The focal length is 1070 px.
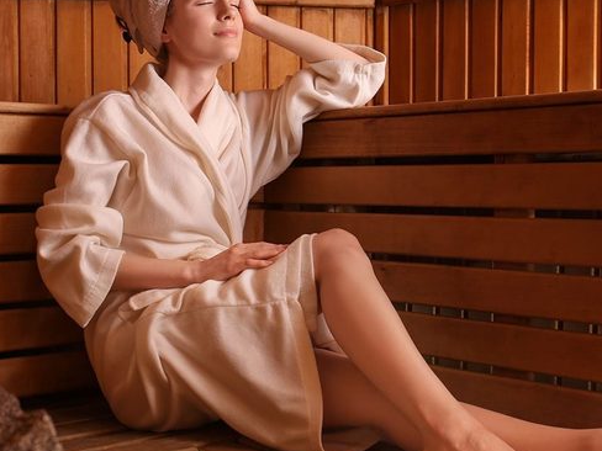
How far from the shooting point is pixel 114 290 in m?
2.06

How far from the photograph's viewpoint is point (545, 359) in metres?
1.94

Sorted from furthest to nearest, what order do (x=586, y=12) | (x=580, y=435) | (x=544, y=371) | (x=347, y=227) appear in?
(x=586, y=12)
(x=347, y=227)
(x=544, y=371)
(x=580, y=435)

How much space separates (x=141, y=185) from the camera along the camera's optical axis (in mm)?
2100

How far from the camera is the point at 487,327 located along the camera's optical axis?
2040 millimetres

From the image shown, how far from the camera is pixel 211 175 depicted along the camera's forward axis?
2.17m

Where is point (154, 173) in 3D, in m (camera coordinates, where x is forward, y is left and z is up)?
(2.12, 0.29, 0.10)

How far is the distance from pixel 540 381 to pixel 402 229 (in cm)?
43

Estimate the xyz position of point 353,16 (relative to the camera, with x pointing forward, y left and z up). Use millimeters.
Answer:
(3309, -162, 647)

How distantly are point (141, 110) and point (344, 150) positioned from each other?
0.46m

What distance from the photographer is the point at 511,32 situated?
9.96ft

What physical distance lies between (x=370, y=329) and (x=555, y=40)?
1497 millimetres

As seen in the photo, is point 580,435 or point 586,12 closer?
point 580,435

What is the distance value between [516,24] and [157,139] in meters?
1.33

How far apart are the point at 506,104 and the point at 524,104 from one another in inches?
1.7

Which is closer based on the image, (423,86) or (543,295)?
(543,295)

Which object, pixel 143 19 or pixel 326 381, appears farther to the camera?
pixel 143 19

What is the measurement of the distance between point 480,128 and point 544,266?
0.97 feet

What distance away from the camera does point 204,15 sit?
2.21 metres

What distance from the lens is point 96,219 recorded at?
202cm

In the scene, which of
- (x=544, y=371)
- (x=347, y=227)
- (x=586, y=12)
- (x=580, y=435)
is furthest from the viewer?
(x=586, y=12)

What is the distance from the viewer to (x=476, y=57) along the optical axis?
3109mm

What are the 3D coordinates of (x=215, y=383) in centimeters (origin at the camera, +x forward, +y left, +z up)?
(193, 15, -29)
